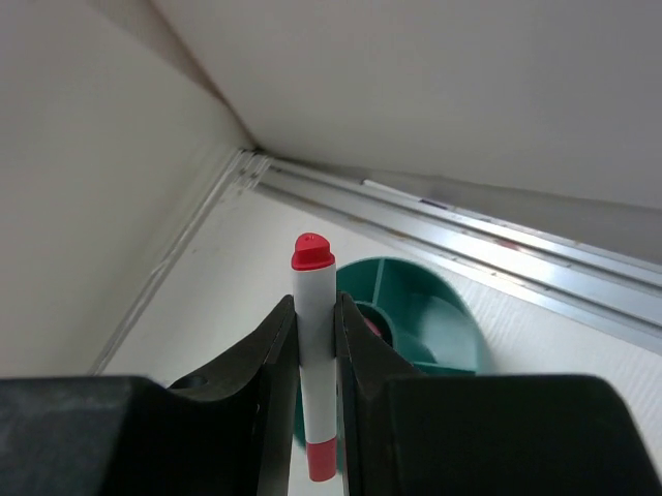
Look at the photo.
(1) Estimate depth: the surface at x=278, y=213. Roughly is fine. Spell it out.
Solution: Five hundred seventeen millimetres
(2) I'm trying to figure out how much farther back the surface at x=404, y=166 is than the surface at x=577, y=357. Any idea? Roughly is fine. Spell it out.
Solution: One hundred fifty millimetres
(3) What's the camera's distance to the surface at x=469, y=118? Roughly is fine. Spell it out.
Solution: Three hundred twenty-eight millimetres
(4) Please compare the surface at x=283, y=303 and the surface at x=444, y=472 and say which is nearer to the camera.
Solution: The surface at x=444, y=472
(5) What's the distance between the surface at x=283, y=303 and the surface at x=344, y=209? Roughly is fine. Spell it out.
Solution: Three hundred fifty-three millimetres
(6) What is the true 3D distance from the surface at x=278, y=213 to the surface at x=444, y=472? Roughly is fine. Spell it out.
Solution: Four hundred ninety-eight millimetres
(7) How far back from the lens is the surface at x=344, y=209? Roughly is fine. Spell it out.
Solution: Four hundred seventy-nine millimetres
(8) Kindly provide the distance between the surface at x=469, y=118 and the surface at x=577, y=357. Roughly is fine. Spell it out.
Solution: Two hundred millimetres
